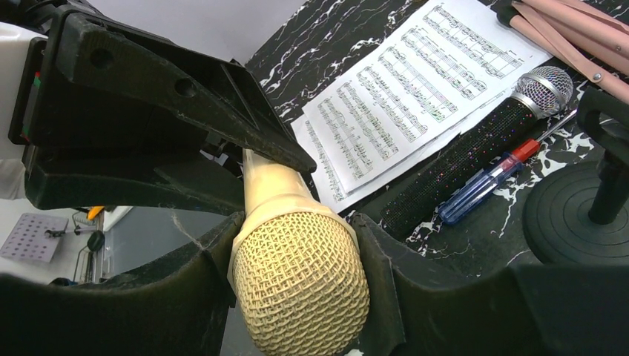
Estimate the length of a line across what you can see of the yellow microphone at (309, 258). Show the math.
Real span ≈ 4.4 cm
Endpoints: (232, 249), (361, 265)
Span in pixels = √((361 − 232)² + (265 − 249)²) = 130 px
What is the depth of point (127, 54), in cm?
12.5
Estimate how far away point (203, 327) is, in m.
0.090
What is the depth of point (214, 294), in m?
0.100
